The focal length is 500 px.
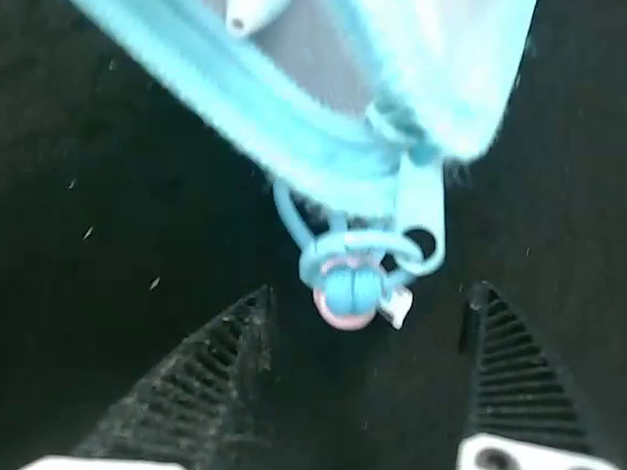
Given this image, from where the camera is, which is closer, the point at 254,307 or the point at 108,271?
the point at 254,307

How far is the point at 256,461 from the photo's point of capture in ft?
0.60

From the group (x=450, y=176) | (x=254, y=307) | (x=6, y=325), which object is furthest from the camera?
(x=450, y=176)

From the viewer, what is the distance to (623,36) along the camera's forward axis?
245 mm

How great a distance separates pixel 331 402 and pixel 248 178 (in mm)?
91

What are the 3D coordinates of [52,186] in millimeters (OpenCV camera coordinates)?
(-89, -17, 173)

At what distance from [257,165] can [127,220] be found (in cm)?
5.1

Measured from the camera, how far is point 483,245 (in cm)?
21.6

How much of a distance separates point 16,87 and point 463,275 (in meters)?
0.18

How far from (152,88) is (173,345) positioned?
0.09 meters

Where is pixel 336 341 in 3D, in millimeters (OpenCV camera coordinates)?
(9, 41, 194)

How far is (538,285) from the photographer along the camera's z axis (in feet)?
0.73

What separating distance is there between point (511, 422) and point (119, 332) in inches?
5.23

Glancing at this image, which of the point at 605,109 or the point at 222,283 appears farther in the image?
the point at 605,109

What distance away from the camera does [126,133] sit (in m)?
0.18

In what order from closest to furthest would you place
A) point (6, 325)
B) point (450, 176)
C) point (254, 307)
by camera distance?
point (254, 307)
point (6, 325)
point (450, 176)

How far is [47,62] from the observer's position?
0.18m

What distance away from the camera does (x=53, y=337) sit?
16.8cm

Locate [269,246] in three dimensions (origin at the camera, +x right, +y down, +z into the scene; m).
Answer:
(-0.017, 0.004, 0.190)

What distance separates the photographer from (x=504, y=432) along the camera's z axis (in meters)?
0.09

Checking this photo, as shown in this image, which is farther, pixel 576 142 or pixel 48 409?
pixel 576 142

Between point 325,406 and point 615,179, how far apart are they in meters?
0.17

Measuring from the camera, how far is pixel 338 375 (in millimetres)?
193
